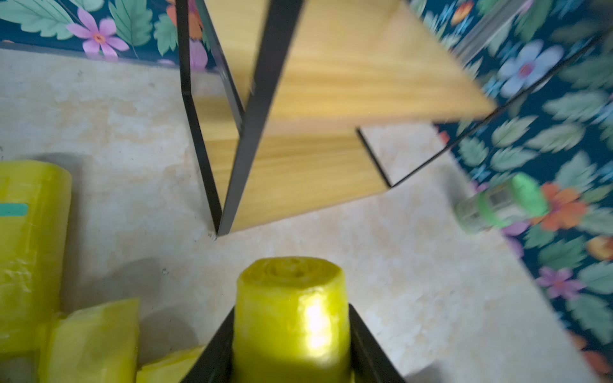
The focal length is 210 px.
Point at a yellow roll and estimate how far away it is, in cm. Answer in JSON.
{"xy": [290, 343], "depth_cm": 6.2}
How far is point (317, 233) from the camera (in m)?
0.30
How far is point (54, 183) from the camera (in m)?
0.19
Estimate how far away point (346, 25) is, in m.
0.20
